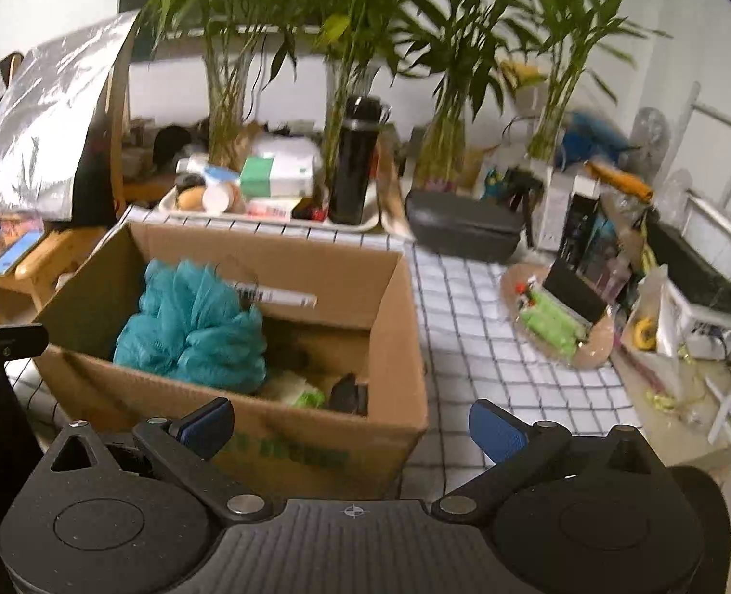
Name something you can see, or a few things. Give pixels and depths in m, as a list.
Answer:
- dark grey rounded case (464,225): 0.589 m
- white-and-green carton (275,174): 0.611 m
- shallow pale tray (366,225): 0.667 m
- tall black cylindrical flask (355,162): 0.591 m

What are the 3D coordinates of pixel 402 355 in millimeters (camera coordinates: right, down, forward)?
(24, 38, 233)

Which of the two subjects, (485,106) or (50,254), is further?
(485,106)

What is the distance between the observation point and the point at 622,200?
0.673m

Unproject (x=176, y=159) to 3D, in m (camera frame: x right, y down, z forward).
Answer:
(-0.545, -0.410, 0.900)

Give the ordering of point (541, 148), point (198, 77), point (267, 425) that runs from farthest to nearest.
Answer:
point (198, 77)
point (541, 148)
point (267, 425)

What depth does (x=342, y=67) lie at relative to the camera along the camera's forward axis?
1.939ft

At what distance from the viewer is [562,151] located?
38.43 inches

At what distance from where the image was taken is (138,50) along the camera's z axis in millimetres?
639

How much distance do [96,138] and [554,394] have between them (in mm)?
1083

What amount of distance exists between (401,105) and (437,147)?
526mm

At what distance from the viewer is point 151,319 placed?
23.0 cm

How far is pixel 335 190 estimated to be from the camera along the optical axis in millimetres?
634

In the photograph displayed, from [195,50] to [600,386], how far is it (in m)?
1.514

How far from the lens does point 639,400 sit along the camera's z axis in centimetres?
43.0

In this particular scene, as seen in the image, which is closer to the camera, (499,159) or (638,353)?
(638,353)

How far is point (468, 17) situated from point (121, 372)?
81.6 cm

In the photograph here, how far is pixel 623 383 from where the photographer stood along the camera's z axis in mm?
455
